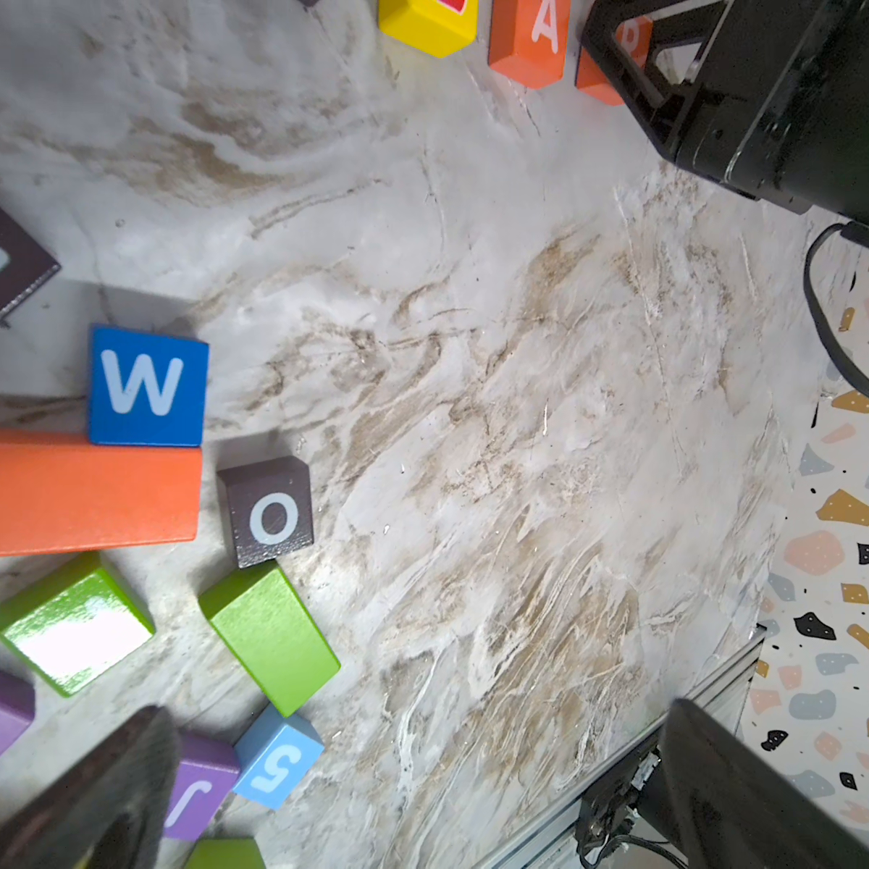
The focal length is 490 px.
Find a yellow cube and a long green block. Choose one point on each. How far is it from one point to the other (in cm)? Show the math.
Yellow cube: at (425, 31), depth ≈ 16.4 cm
Long green block: at (256, 613), depth ≈ 17.6 cm
Offset in the image plane ≈ 19.6 cm
Depth offset = 17.6 − 16.4 = 1.2 cm
Total distance = √(offset in the image plane² + depth offset²) = √(19.6² + 1.2²) = 19.6 cm
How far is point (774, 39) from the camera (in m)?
0.142
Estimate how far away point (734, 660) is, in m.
0.612
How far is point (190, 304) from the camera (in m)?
0.152
